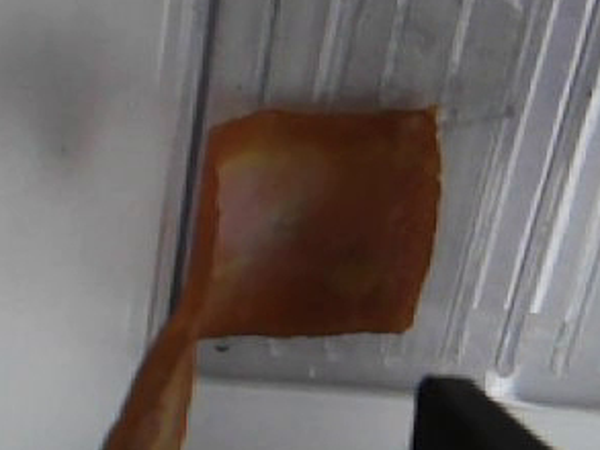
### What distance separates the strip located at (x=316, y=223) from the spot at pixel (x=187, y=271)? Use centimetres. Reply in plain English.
2.5 centimetres or so.

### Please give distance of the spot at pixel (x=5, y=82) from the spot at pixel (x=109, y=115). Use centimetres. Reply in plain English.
Close to 1.8 centimetres.

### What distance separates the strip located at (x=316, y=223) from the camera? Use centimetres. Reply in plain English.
Estimated at 17.8 centimetres.

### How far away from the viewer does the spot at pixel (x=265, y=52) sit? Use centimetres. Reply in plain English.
17.0 centimetres or so.

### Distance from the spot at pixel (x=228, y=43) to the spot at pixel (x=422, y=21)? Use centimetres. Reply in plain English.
I'd say 3.3 centimetres.

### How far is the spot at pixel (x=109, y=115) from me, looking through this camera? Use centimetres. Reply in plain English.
It's about 17.0 centimetres away.

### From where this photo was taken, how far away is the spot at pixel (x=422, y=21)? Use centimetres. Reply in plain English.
About 17.3 centimetres.

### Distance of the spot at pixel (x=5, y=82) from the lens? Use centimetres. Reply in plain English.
Depth: 16.5 centimetres.

